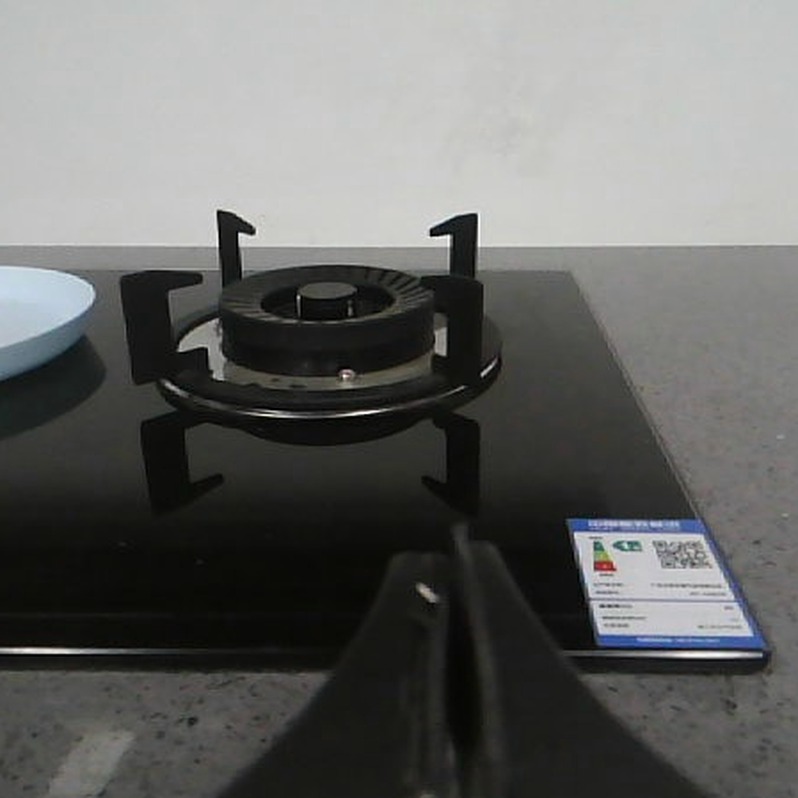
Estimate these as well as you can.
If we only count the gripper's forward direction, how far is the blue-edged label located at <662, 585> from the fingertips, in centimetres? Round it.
13 centimetres

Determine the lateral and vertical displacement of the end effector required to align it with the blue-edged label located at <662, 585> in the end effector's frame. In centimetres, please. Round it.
7 centimetres right, 8 centimetres down

